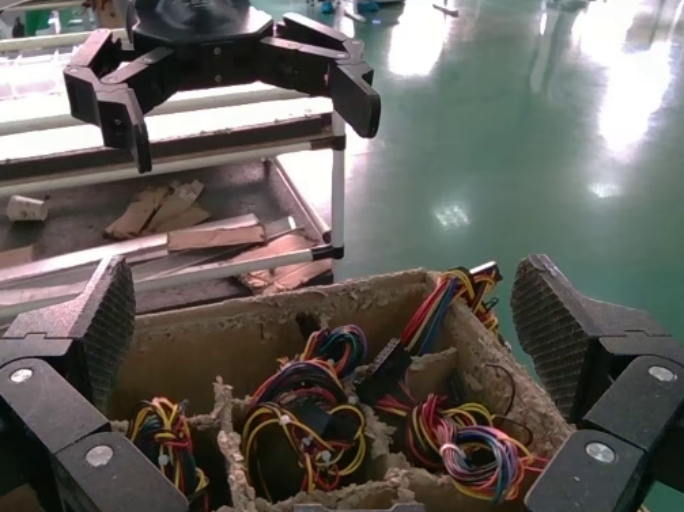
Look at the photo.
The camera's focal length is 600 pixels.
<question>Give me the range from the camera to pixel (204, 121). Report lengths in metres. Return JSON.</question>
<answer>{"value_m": 1.14}</answer>
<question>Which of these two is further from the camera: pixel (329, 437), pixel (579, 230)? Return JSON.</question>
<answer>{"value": "pixel (579, 230)"}</answer>
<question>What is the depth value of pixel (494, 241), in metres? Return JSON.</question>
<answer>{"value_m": 2.22}</answer>
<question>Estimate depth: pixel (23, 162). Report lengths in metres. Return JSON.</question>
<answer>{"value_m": 1.00}</answer>
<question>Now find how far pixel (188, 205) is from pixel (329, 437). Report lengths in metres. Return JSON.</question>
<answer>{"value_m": 1.31}</answer>
